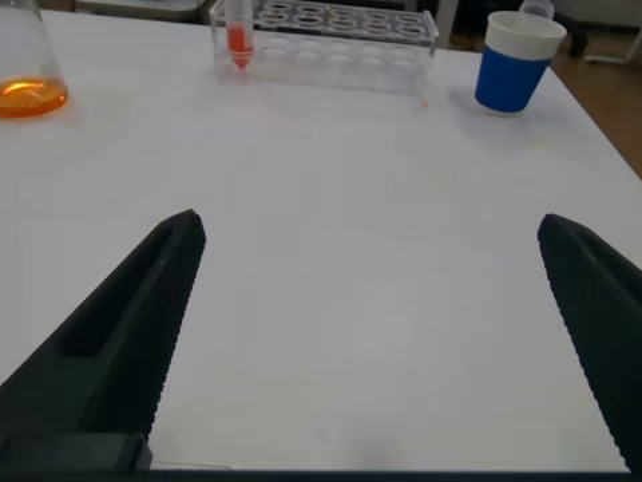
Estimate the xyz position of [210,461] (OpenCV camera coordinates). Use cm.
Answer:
(-5.4, 10.8, 21.2)

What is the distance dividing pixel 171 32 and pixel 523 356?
592 mm

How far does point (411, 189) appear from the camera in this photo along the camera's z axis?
14.90 inches

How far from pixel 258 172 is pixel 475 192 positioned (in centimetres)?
19.2

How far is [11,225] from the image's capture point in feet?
1.049

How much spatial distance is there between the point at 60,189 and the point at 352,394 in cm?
28.0

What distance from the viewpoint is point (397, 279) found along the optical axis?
11.93 inches

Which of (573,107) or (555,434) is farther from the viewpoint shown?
(573,107)

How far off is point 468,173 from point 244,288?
0.238 metres

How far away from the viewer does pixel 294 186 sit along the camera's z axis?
0.371 metres

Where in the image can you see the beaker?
[19,67]

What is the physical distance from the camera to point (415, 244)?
12.93 inches

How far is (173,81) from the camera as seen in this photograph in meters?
0.498

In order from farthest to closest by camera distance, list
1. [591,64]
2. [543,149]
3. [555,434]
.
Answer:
[591,64], [543,149], [555,434]

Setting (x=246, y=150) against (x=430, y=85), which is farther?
(x=430, y=85)

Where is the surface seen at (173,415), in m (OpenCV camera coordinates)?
(-0.077, 0.091, 0.228)

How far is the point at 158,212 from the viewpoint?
0.338 metres

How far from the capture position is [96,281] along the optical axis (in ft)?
0.942
